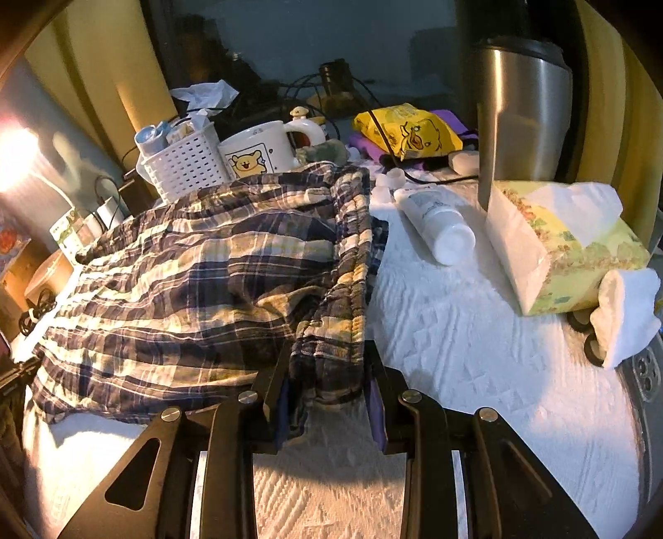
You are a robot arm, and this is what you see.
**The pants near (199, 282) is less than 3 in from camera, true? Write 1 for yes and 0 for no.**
0

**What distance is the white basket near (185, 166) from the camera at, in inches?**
Somewhere near 10.4 in.

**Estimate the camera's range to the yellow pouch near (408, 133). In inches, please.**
About 9.1 in.

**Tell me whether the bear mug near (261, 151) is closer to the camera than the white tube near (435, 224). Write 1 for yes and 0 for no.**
0

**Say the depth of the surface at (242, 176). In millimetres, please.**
Roughly 302 mm from the viewpoint.

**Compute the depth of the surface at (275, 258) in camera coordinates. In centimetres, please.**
That's 12.6 cm.

